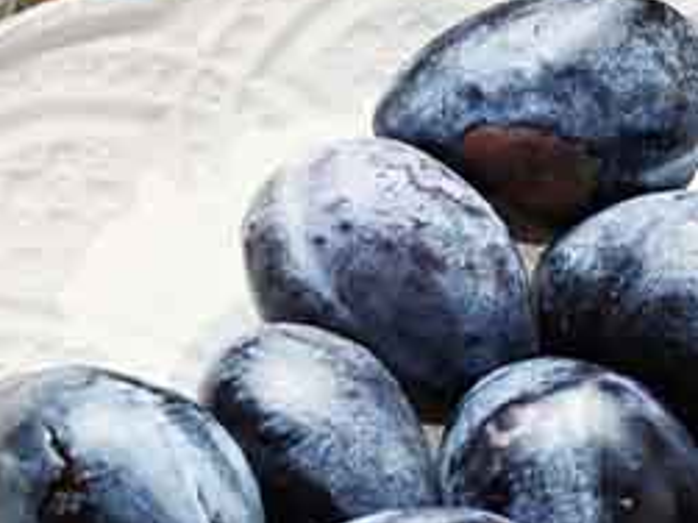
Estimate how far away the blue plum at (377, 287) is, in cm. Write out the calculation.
Endpoints: (260, 187), (536, 350)
Actual span ≈ 4.7 cm
Span in the image = √((536 − 260)² + (350 − 187)²) = 321 px
Focal length ≈ 5640 px
Distance = focal length × actual span / span in the image = 5640 × 4.7 / 321 = 82.6 cm
